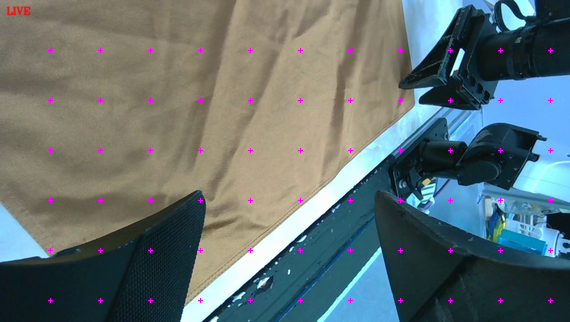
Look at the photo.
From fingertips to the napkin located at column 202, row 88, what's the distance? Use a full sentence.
Distance from the claw tips to the napkin located at column 202, row 88 is estimated at 14.1 centimetres.
